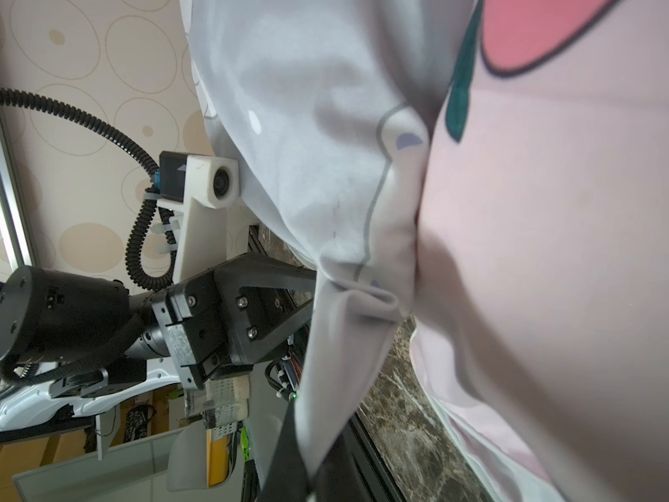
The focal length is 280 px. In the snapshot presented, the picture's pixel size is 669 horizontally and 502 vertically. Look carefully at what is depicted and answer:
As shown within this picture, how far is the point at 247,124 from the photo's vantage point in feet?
0.408

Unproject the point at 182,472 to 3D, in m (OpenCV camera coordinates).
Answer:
(-0.567, 0.761, 0.991)

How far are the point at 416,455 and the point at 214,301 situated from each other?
0.195 metres

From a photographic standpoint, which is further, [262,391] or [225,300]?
[262,391]

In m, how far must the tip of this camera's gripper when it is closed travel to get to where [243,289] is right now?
0.110

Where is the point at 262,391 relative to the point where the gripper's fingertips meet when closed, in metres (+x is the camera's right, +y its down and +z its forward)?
(-0.147, 0.228, 0.492)

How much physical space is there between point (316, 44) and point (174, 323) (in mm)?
164

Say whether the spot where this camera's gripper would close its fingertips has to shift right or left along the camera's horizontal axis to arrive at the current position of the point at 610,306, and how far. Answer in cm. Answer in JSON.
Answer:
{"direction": "right", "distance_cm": 5.4}

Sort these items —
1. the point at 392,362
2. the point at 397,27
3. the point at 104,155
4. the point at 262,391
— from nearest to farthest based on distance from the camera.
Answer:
the point at 397,27, the point at 392,362, the point at 104,155, the point at 262,391

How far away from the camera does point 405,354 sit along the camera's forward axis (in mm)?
239

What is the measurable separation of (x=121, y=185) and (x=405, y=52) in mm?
559

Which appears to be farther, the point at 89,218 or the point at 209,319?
the point at 89,218

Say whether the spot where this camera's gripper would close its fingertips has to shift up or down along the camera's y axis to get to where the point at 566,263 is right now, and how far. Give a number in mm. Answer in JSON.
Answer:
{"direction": "up", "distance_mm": 48}

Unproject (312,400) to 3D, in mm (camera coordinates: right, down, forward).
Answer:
(-6, 37, 75)

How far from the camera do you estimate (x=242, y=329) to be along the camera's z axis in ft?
0.612

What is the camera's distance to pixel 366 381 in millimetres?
84

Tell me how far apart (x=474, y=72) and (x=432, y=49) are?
0.026 m

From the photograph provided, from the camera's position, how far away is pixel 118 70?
0.406 m

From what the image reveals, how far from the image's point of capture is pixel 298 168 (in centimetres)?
10.6

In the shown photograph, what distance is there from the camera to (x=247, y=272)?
18.2 cm

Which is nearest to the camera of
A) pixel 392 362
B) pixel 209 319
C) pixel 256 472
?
pixel 209 319

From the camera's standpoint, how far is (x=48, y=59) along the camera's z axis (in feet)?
1.204

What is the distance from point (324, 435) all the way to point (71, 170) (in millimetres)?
584

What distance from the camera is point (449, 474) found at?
0.672 feet

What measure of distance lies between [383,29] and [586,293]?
0.256 ft

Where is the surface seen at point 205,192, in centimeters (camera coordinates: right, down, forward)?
(-8.6, -3.6, 17.8)

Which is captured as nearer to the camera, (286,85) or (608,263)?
(608,263)
